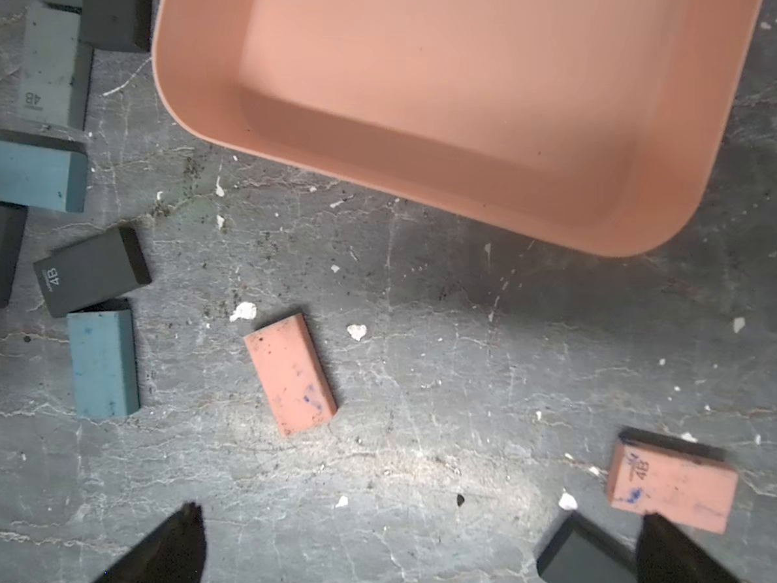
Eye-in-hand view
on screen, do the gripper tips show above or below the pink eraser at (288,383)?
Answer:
below
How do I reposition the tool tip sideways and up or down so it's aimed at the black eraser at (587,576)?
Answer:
7 centimeters to the right; 9 centimeters down
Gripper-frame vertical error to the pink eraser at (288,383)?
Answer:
3 centimeters down
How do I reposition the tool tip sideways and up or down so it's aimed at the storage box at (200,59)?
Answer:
9 centimeters to the left; 8 centimeters up
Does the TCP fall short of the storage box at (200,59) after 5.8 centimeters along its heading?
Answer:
yep
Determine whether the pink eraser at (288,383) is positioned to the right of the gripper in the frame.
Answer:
nope
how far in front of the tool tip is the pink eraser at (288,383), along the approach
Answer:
~9 centimeters
